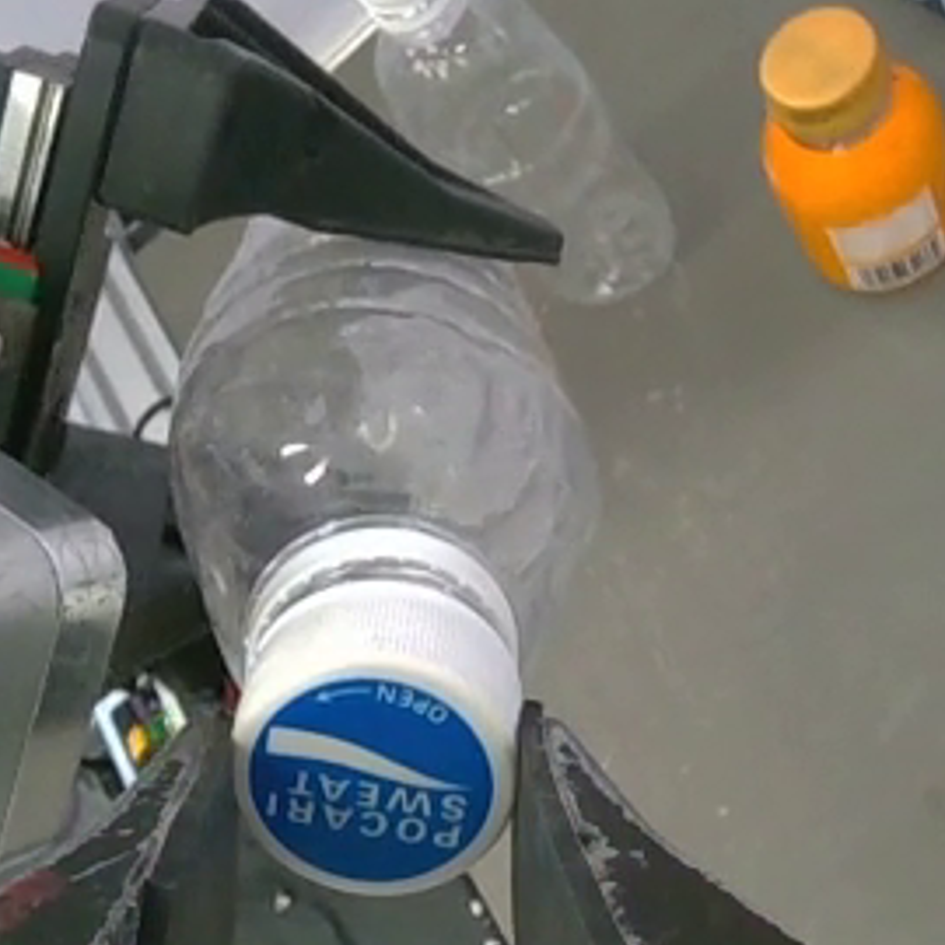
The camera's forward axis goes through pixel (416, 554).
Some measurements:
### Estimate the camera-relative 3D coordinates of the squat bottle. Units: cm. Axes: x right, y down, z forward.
[15.4, -13.5, 47.2]

